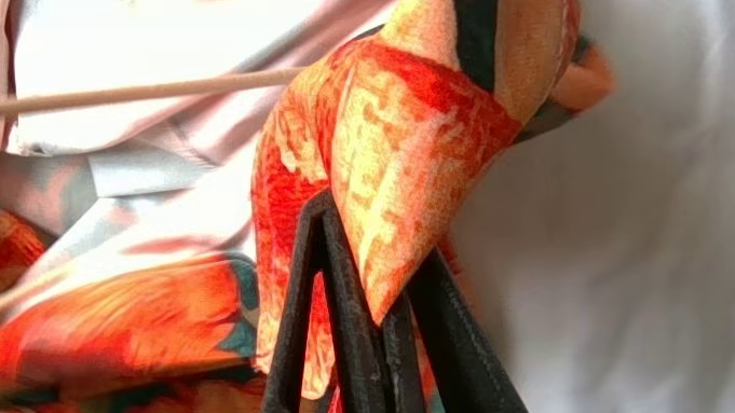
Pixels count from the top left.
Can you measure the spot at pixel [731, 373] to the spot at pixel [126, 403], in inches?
Close to 12.1 inches.
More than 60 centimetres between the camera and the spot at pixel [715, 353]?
no
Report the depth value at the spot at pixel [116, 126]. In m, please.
0.263 metres, roughly.
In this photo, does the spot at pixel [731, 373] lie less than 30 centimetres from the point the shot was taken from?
no
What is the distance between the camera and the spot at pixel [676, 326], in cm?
Approximately 36.7 centimetres.
